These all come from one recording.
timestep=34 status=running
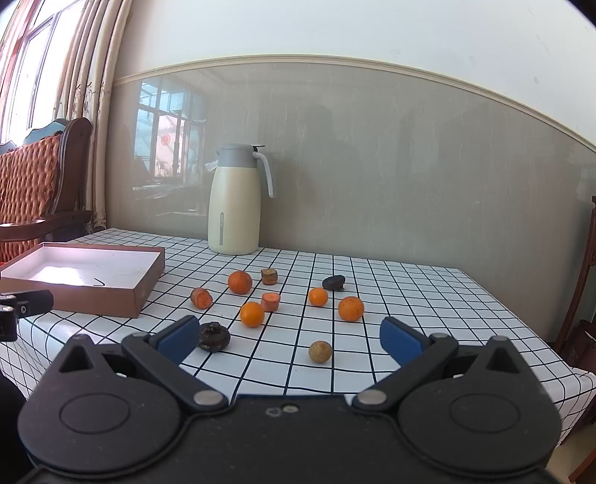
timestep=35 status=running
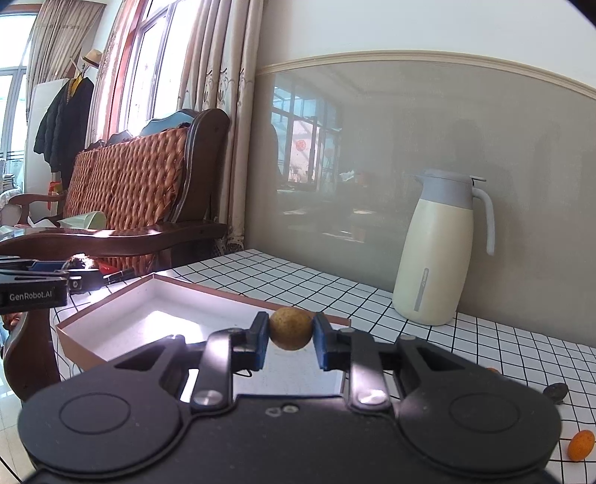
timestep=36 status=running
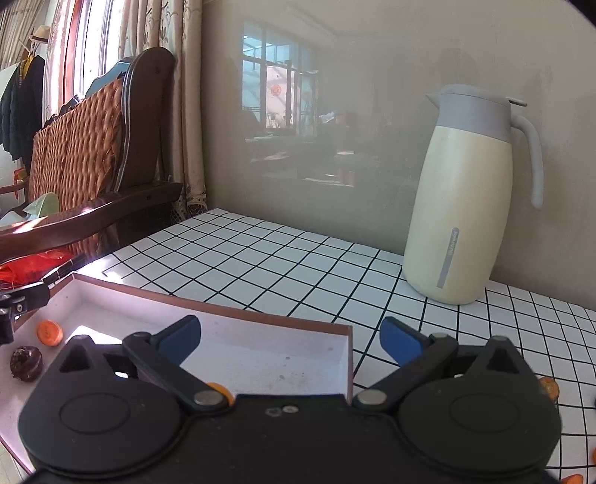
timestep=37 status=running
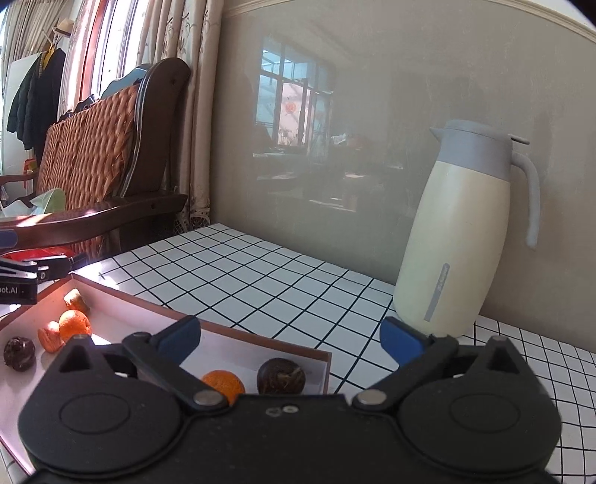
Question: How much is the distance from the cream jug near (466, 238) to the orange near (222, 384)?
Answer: 28.4 cm

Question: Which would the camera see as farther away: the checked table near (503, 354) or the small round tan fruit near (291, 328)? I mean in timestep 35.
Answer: the checked table

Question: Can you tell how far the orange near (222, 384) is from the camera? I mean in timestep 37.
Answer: 19.4 cm

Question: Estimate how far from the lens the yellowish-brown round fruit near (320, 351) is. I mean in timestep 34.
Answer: 29.0 cm

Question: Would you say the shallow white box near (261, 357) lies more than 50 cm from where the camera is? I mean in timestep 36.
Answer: no

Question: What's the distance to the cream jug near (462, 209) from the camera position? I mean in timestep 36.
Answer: 26.6 cm

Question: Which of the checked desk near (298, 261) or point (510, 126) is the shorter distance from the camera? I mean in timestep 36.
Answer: point (510, 126)

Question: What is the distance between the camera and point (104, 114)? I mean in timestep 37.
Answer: 58.6 cm

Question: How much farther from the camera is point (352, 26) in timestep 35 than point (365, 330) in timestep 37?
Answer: 21.5 cm

